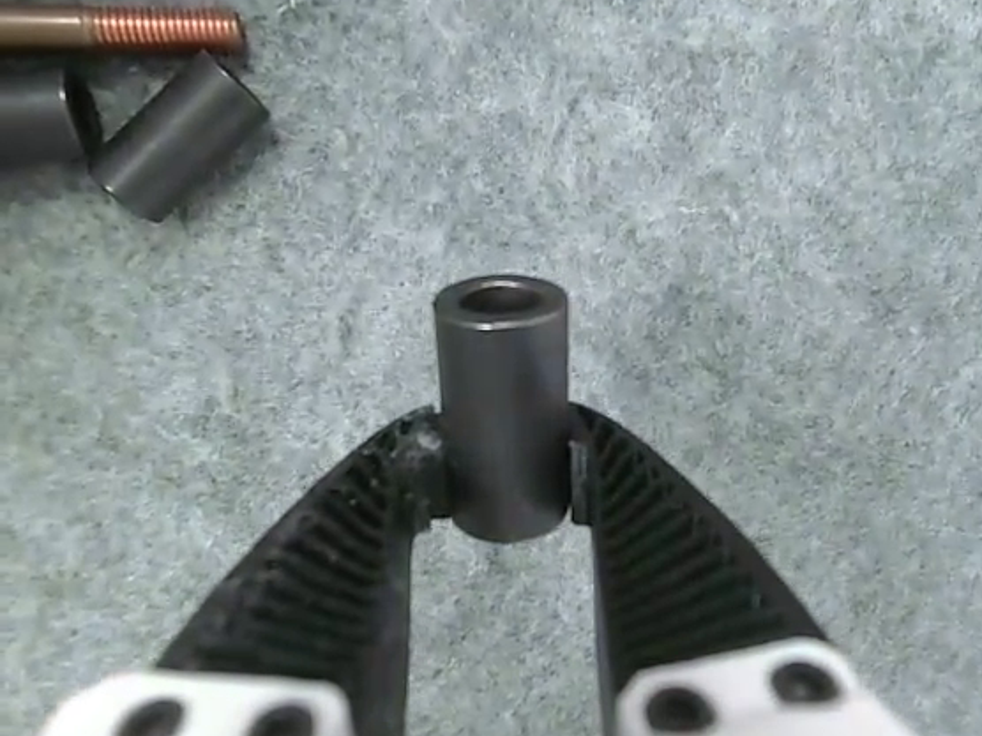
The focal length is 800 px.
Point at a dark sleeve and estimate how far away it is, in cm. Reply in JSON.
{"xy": [504, 410], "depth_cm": 11.1}
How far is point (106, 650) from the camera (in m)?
0.189
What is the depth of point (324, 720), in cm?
7.1
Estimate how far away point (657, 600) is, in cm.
8.9
